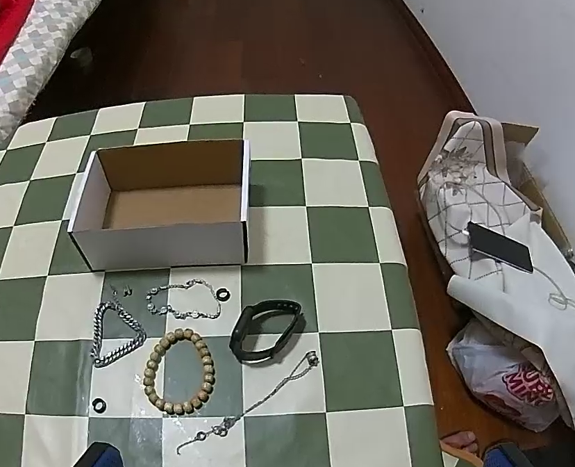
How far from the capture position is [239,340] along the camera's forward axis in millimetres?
364

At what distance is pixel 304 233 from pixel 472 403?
1.929 feet

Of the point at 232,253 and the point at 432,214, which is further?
the point at 432,214

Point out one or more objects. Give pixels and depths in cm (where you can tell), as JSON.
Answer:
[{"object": "checkered table", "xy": [342, 408], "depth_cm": 35.8}, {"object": "wooden bead bracelet", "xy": [180, 371]}, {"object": "black wristband", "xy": [269, 331], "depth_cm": 40.0}, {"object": "thick silver chain", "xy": [116, 333]}, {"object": "phone", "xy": [501, 248], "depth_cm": 77.3}, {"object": "thin silver necklace", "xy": [251, 404]}]

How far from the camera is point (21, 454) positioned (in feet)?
1.014

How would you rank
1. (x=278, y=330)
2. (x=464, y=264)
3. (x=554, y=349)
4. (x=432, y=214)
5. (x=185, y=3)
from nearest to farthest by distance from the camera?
(x=278, y=330)
(x=554, y=349)
(x=464, y=264)
(x=432, y=214)
(x=185, y=3)

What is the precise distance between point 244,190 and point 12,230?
30.9 cm

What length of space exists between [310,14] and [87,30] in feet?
3.258

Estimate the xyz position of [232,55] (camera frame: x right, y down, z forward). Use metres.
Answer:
(-0.201, -0.669, 1.490)

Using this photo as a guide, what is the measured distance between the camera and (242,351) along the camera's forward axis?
1.208 ft

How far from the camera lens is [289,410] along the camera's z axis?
35.5cm

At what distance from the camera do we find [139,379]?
1.197 ft

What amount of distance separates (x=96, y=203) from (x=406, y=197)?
84.6 centimetres

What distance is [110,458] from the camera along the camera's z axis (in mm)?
91

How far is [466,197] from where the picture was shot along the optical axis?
2.772 ft

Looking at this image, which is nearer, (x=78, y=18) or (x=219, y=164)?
(x=219, y=164)

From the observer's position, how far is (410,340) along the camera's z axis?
40.2 cm

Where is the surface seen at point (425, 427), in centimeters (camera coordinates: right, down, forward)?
(12.8, 17.3, 35.0)
